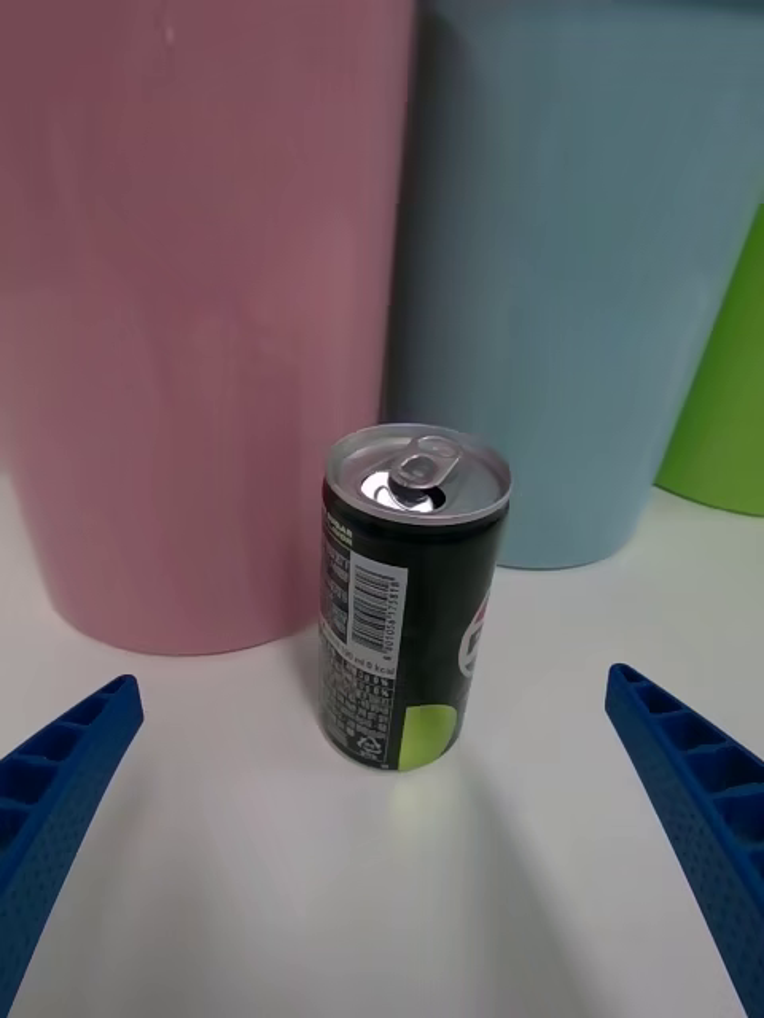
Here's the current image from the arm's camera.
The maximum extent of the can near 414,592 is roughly 11.3 cm.
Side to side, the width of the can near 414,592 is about 4.9 cm.
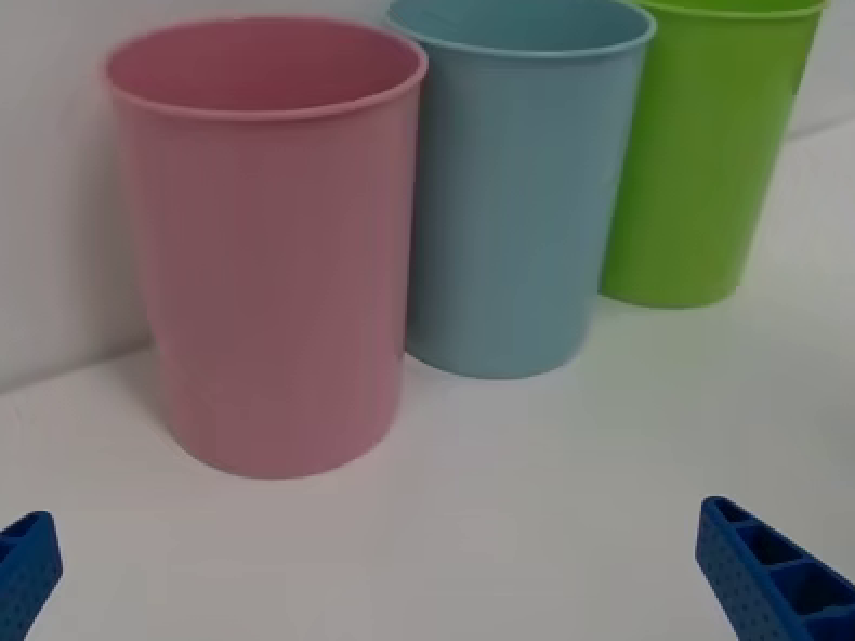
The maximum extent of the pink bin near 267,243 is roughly 26.6 cm.
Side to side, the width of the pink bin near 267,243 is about 14.6 cm.
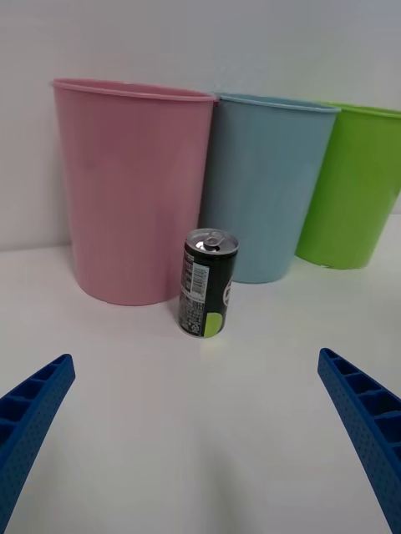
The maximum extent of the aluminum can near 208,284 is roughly 11.3 cm.
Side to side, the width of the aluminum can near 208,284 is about 4.9 cm.
